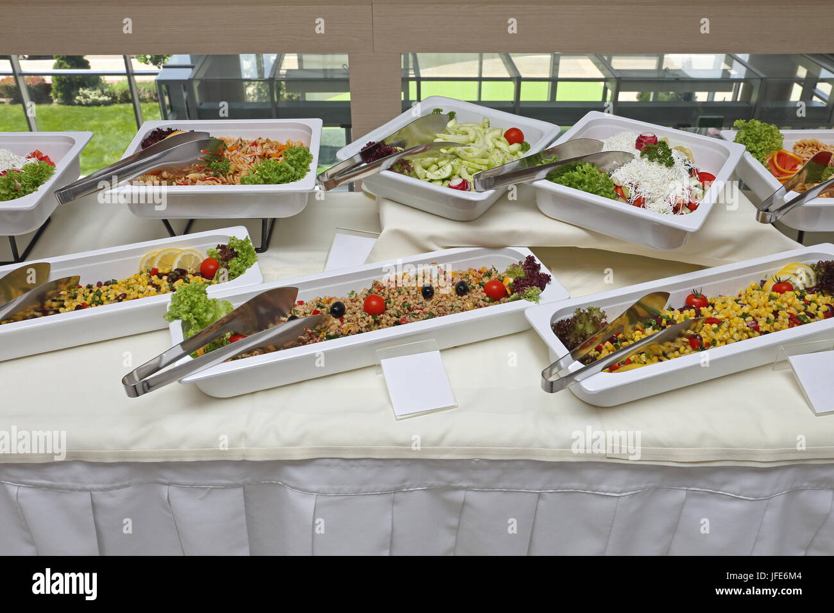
**Question:** Of the metal serving tong located at x=237, y=321 and the sliced cucumber salad located at x=468, y=153, which lies nearer to the camera? Answer in a sentence.
**Answer:** That would be the metal serving tong.

**Question:** Of the surface at x=183, y=207 and the surface at x=371, y=103, which lies nearer to the camera? Answer in a sentence.
**Answer:** That would be the surface at x=183, y=207.

**Question:** depth from camera for the grated white cheese salad located at x=657, y=176
Use m. Tell me briefly.
**Answer:** Close to 1.27 m.

**Question:** Find the distance between the long narrow white serving tray located at x=367, y=340 and the camera. Use m. Tell me briefly.
**Answer:** Approximately 1.13 m.

**Question:** Estimate the distance that separates the long narrow white serving tray located at x=367, y=340 and the metal serving tong located at x=237, y=321. Use m. Tell me briefly.
**Answer:** Just about 0.17 m.

**Question:** How far does the camera sit from the surface at x=303, y=404, in m? Answer in a sentence.
**Answer:** It's roughly 1.12 m from the lens.

